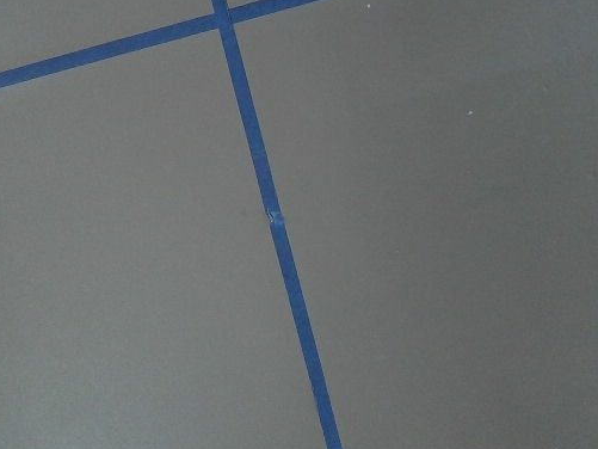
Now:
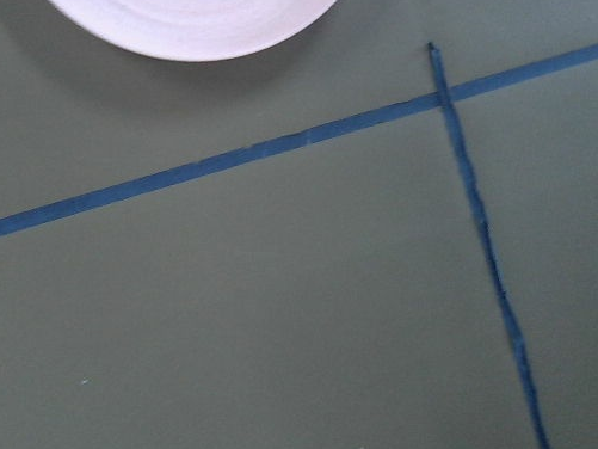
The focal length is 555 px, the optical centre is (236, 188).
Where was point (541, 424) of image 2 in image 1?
out of view
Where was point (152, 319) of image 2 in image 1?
[517, 68]
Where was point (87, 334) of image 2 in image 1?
[457, 78]
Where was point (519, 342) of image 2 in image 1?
out of view
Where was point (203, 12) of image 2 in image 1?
out of view
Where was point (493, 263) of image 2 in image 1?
out of view
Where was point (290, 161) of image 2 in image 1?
out of view
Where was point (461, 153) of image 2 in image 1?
out of view
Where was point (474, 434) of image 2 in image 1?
out of view
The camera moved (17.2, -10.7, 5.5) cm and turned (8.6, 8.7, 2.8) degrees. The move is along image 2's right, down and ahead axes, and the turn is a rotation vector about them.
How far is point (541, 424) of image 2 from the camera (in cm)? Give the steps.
In image 1: out of view, so can't triangulate
Depth ≈ 35.4 cm
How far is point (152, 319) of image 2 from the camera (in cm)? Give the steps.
In image 1: (517, 68)
Lens distortion: small
Corrected for the turn = (517, 68) rotated by (-8.6, -8.7, -2.8) degrees = (410, 147)
Disparity in x = 410 - 152 = 258 px
Pixels from centre = 410 - 236 = 174 px
Depth = (focal length * move right - pixels from centre * move ahead) / disparity = (555 * 17.2 - 174 * 5.5) / 258 = (9546 - 957) / 258 = 8589 / 258 = 33.3 cm
